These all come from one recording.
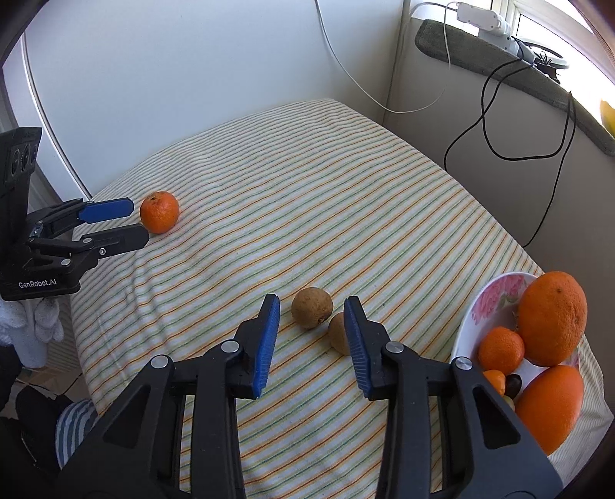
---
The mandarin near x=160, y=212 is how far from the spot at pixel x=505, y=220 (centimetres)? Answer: approx. 53.0 cm
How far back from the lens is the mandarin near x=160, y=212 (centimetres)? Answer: approx. 17.3 cm
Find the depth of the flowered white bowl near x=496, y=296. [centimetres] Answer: approx. 13.1 cm
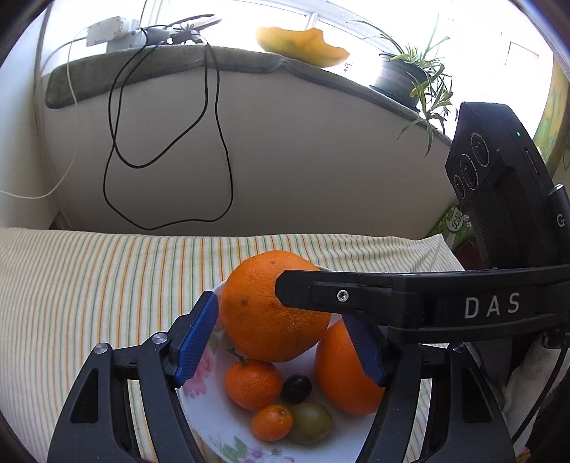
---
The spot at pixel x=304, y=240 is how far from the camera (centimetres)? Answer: approx. 25.7 cm
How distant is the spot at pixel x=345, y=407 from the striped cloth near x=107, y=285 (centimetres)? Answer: approx. 21.5 cm
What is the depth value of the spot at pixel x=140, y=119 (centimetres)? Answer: approx. 25.3 cm
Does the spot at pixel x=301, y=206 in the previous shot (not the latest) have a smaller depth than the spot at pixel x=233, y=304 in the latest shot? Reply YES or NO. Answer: NO
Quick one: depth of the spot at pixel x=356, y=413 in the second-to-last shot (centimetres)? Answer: approx. 11.4 cm
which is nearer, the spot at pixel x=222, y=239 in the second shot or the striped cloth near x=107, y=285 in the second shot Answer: the striped cloth near x=107, y=285 in the second shot
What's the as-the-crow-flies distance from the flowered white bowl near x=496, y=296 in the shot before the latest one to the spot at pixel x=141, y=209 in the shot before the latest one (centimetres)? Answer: approx. 29.8 cm
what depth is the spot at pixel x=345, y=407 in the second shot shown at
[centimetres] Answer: approx. 10.7 cm
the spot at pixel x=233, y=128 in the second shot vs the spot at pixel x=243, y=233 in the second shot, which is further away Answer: the spot at pixel x=243, y=233 in the second shot
